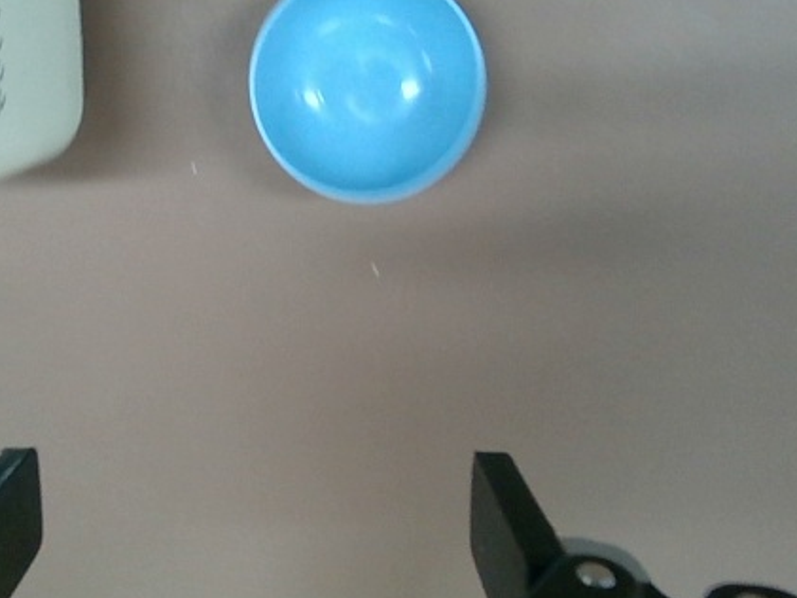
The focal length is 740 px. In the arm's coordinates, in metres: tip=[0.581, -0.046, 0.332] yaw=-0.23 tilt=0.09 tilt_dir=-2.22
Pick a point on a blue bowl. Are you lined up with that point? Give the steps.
Blue bowl: pixel (368, 59)
Where the gripper would land: (303, 225)
Offset right in the picture: about 0.044 m
Offset up in the picture: about 0.108 m
Picture right, in the arm's axes = (cos(yaw), sin(yaw)) = (cos(-0.23), sin(-0.23)) = (0.974, -0.228)
Picture up, in the arm's axes = (-sin(yaw), cos(yaw)) = (0.228, 0.974)
Move = offset right * picture right + offset up * picture up = 0.044 * (0.974, -0.228) + 0.108 * (0.228, 0.974) = (0.067, 0.095) m
New position = tip + move = (0.581, -0.046) + (0.067, 0.095) = (0.648, 0.049) m
Distance to move = sqrt(0.067^2 + 0.095^2) = 0.116 m
Lined up (within 0.02 m)? 0.116 >= 0.02, so no
